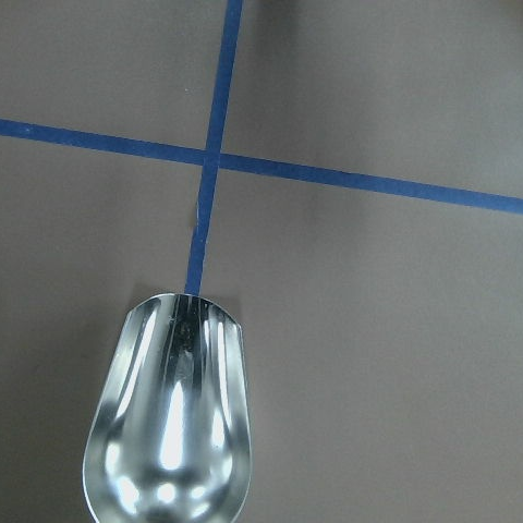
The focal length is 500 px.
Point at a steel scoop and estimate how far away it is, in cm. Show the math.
Location: (167, 425)
Edges: (97, 408), (247, 408)
Size in pixels = 247 - 97 = 150 px
Real size: about 9.2 cm
Depth = focal length * real size / size in pixels = 500 * 9.2 / 150 = 30.7 cm
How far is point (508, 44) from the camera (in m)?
0.335
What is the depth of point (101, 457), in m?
0.296
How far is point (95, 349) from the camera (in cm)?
32.7
